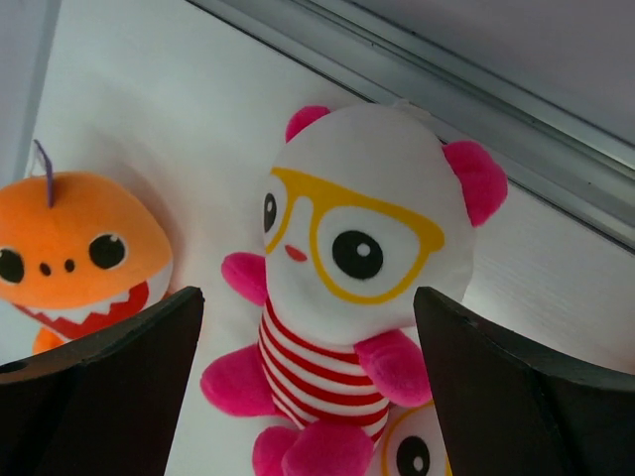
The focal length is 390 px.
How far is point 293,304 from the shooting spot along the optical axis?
0.180 metres

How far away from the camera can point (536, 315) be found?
226mm

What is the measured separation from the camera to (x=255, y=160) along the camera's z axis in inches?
10.65

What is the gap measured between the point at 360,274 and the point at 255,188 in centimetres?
13.7

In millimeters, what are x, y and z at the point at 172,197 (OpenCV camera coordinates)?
(-113, -34, 301)

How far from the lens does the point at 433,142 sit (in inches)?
6.46

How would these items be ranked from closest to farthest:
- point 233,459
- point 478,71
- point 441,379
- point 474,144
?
point 441,379
point 474,144
point 478,71
point 233,459

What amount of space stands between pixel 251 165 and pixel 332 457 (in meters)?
0.187

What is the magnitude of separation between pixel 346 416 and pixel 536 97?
194mm

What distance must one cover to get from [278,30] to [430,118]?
0.114 metres

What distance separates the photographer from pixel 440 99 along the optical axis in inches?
9.06

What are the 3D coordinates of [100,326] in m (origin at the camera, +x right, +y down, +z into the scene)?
(-0.140, 0.055, 0.250)

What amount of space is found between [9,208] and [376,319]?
220mm

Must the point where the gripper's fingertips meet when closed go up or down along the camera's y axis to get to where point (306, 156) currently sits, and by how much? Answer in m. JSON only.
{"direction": "up", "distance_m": 0.058}

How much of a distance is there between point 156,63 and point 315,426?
10.52 inches

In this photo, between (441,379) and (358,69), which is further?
(358,69)

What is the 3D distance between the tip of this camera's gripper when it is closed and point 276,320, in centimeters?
6.1

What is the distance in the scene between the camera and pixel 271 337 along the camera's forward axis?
0.208 m

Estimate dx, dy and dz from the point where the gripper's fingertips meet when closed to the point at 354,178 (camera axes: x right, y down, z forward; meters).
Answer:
(0.019, -0.046, 0.011)

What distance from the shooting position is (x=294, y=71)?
248 mm

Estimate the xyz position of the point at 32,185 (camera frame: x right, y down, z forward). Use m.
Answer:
(-0.172, -0.033, 0.232)

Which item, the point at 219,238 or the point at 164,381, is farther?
the point at 219,238

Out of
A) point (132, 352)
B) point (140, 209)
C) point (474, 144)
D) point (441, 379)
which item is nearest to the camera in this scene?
point (132, 352)

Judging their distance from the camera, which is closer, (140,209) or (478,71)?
(478,71)

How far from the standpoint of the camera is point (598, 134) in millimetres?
199

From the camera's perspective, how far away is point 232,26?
0.262 metres

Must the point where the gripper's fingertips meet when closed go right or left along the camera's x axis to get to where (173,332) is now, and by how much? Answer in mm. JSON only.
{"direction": "left", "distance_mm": 40}
